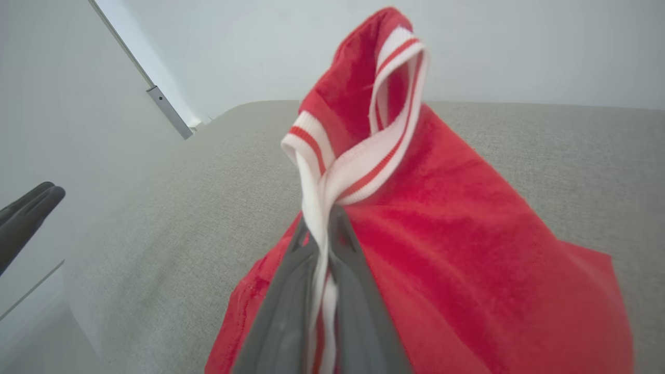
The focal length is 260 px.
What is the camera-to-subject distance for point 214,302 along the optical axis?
0.697 feet

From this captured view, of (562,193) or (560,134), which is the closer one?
(562,193)

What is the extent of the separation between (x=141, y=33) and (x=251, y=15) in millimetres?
509

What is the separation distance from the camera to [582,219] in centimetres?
17.2

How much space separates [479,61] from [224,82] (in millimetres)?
725

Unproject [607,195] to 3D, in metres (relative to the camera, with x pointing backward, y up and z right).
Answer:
(-0.180, 0.009, 0.201)

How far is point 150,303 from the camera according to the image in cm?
24.0

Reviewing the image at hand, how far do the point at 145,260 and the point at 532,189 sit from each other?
385 mm

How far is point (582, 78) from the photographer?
37.9 centimetres

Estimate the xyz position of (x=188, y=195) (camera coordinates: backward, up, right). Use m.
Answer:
(-0.336, 0.016, -0.191)

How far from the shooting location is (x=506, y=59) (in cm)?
41.6

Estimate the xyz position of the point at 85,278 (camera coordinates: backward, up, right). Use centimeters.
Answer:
(-30.3, -8.8, -30.4)

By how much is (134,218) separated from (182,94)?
32.38 inches

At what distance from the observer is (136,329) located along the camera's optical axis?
22.9 cm

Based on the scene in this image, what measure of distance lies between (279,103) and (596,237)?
19.55 inches

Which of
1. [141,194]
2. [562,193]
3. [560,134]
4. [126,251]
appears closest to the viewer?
[562,193]

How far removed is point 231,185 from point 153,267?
0.403ft

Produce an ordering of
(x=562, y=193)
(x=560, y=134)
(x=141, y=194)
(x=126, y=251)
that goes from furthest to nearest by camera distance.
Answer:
(x=141, y=194) → (x=126, y=251) → (x=560, y=134) → (x=562, y=193)

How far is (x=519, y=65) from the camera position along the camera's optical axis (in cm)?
41.2

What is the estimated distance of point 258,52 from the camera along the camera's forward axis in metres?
0.66

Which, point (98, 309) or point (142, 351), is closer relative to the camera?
point (142, 351)

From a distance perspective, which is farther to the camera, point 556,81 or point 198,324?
point 556,81

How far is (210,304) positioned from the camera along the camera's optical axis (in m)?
0.21
